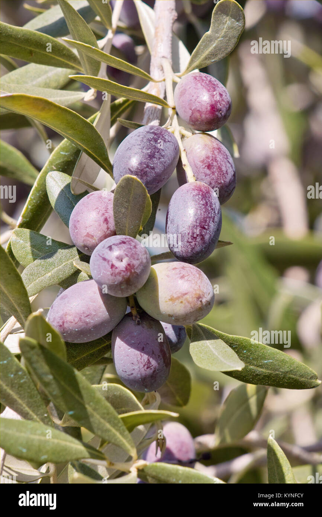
Q1. Let me know the depth of the spot at pixel (185, 145). (in centimetres)
A1. 20.9

Q2. Estimate, in the real 3D scene, the distance from the purple olive near (193, 222) to the twig near (174, 117). (in centimetres)
A2. 4.2

Q3. Say the depth of the cluster of olives near (130, 256). (in centimetres)
A3. 18.3

Q4. how far is it the cluster of olives near (130, 256) to the olive leaf near (39, 189)
(in centimetres)
A4. 6.8

Q5. Depth of the olive leaf near (39, 189) from the viewer in centimetres?
A5. 23.9

Q6. How much distance separates the camera from the twig near (174, 117) in centimetres?
A6. 21.7

Q7. What's the depth to the purple olive near (193, 222) in centimetres?
A7. 19.2

Q8. How far from the camera would you say the spot at pixel (33, 52) is in centimetres?
A8. 24.2

